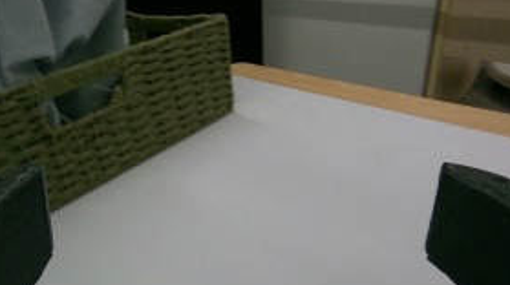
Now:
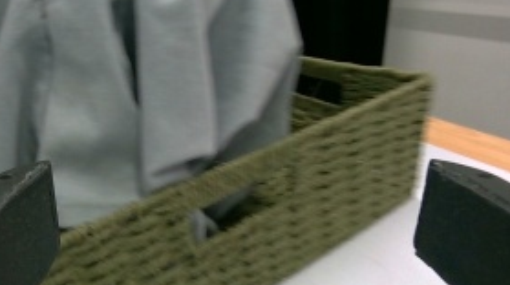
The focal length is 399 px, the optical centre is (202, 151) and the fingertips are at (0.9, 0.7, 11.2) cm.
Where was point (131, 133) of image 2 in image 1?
out of view
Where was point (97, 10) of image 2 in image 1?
out of view
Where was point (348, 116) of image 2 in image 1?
[160, 40]
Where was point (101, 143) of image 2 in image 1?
out of view
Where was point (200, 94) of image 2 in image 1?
[35, 10]
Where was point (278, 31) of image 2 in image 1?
out of view
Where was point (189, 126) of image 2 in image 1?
[29, 33]
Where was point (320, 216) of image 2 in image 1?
[153, 117]
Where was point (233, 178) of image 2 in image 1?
[73, 77]
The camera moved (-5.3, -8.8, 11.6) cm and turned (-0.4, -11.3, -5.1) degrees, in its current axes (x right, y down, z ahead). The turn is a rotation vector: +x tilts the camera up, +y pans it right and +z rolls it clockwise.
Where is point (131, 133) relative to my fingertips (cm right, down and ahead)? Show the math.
Match in image 1: out of view, so can't triangulate
Estimated depth ≈ 21.8 cm
Right of the camera = (x - centre x) × depth / focal length = (131 - 202) × 21.8 / 399 = -3.9 cm
Down from the camera = (y - centre y) × depth / focal length = (133 - 151) × 21.8 / 399 = -1.0 cm
Offset = (right, down, depth) - fingertips = (-3.9, -1.0, 21.8) - (0.9, 0.7, 11.2) = (-4.8, -1.7, 10.6) cm
Between the fingers? no
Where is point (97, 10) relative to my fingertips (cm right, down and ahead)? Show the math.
Match in image 1: out of view, so can't triangulate
Estimated depth ≈ 19.9 cm
Right of the camera = (x - centre x) × depth / focal length = (97 - 202) × 19.9 / 399 = -5.2 cm
Down from the camera = (y - centre y) × depth / focal length = (10 - 151) × 19.9 / 399 = -7.0 cm
Offset = (right, down, depth) - fingertips = (-5.2, -7.0, 19.9) - (0.9, 0.7, 11.2) = (-6.1, -7.7, 8.7) cm
Between the fingers? no
